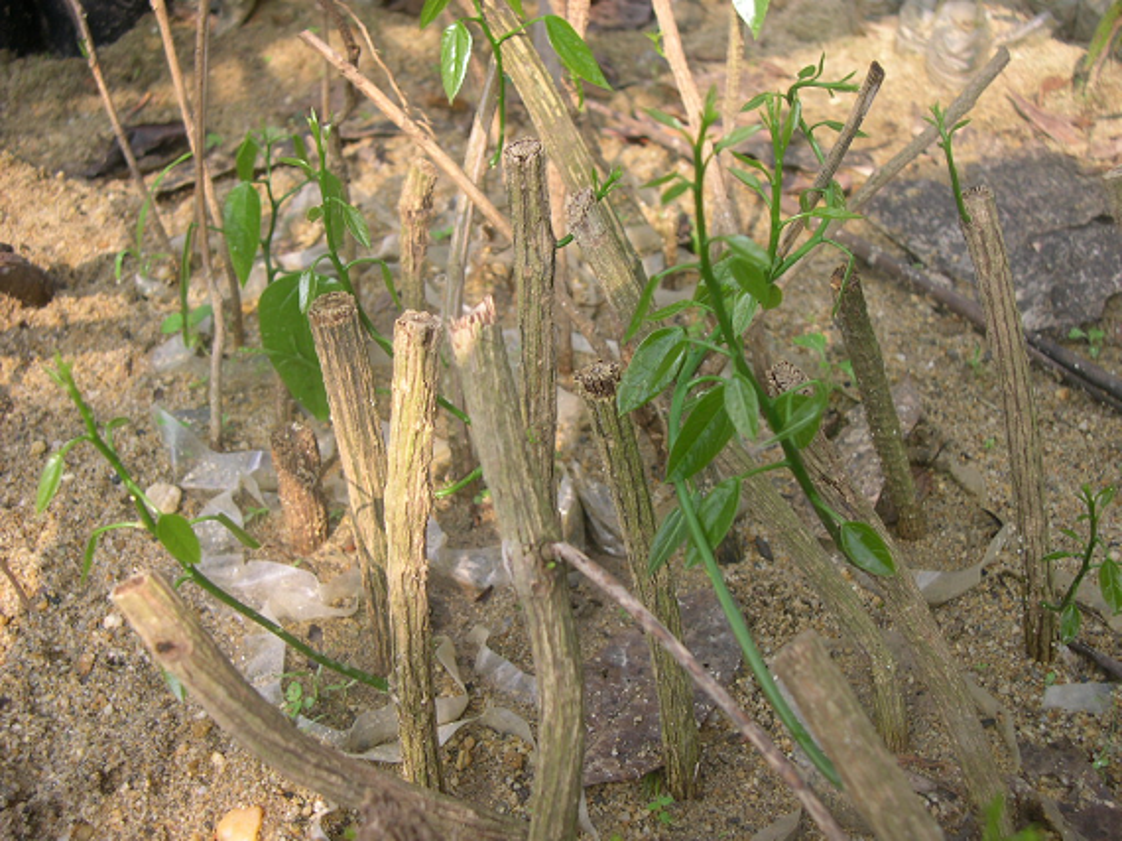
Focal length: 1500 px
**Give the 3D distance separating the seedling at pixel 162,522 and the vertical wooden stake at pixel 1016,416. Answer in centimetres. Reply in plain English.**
approx 35.9 centimeters

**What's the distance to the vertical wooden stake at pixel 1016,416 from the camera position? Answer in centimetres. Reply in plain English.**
Maybe 64.7 centimeters.

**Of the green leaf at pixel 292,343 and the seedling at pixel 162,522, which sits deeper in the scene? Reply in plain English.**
The green leaf lies farther out.

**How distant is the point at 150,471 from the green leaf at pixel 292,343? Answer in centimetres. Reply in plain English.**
I'd say 13.5 centimeters.

